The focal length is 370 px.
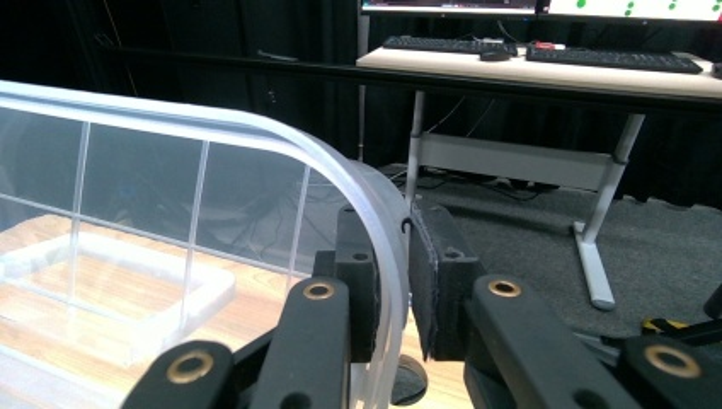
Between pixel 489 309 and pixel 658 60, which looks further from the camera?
pixel 658 60

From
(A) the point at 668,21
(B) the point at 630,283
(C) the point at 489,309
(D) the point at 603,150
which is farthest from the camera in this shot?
(D) the point at 603,150

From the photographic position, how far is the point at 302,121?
1843 mm

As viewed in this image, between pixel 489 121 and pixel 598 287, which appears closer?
pixel 598 287

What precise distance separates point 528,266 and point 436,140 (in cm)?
63.2

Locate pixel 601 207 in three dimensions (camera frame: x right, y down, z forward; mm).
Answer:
(945, 9, 1438)

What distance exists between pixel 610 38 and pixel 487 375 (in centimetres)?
162.4

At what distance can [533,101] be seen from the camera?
88.2 centimetres

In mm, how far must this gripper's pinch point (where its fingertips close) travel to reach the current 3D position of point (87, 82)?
1461

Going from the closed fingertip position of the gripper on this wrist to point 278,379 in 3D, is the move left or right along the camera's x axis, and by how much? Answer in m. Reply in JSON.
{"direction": "left", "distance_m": 0.020}

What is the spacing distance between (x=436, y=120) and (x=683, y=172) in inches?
46.34

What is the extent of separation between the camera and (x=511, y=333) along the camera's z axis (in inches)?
2.31

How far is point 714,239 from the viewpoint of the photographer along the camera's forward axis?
1.61m

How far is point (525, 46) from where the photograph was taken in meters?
1.27

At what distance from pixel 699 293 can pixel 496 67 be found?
114.8 centimetres

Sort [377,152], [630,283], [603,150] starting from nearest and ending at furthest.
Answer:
[630,283] < [603,150] < [377,152]

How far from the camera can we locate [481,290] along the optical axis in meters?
0.07

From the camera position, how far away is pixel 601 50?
1.18 metres

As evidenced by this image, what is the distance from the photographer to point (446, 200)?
1860 millimetres

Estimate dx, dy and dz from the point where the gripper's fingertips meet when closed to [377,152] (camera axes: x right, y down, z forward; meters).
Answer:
(0.087, -0.300, 1.978)

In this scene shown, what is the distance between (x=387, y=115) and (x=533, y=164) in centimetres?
78.2

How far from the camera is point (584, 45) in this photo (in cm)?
132.2

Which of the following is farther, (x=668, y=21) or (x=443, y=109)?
(x=443, y=109)

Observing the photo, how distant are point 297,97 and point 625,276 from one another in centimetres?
155.9

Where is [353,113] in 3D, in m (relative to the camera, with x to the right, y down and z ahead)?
(-0.037, -0.495, 2.009)

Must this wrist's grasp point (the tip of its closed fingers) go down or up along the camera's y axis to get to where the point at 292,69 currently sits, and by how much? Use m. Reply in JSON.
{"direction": "up", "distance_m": 0.374}

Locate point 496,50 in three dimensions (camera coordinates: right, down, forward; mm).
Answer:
(426, -483, 1154)
